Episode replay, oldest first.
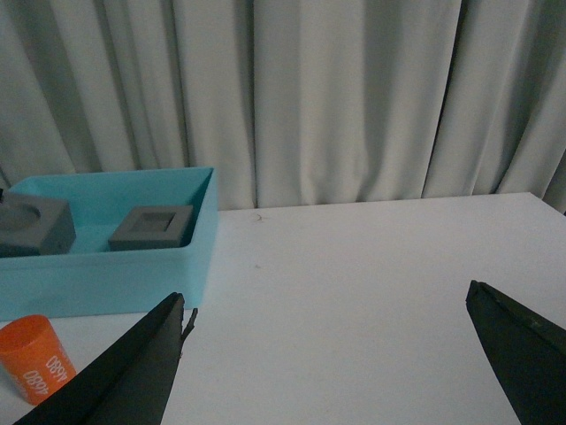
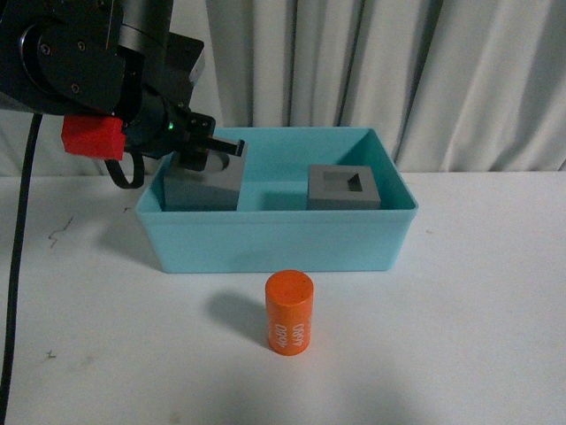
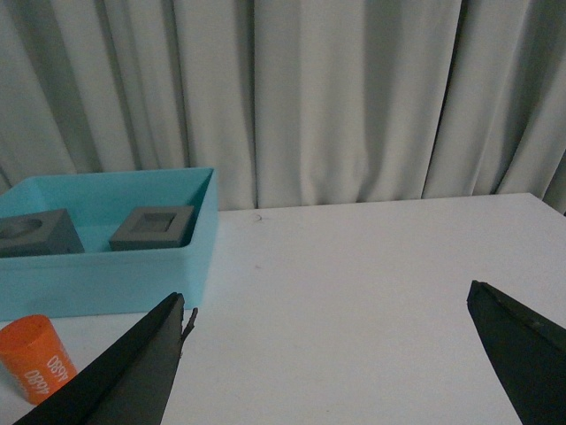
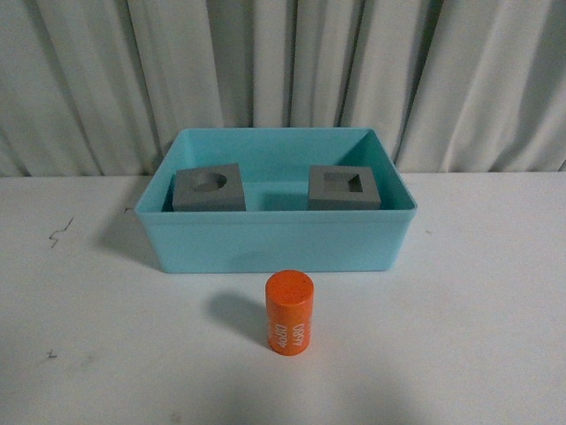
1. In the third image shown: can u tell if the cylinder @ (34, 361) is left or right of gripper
left
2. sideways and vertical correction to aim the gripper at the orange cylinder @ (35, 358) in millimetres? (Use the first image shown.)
left 237 / down 205
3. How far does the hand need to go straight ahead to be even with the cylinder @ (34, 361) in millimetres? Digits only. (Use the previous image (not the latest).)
136
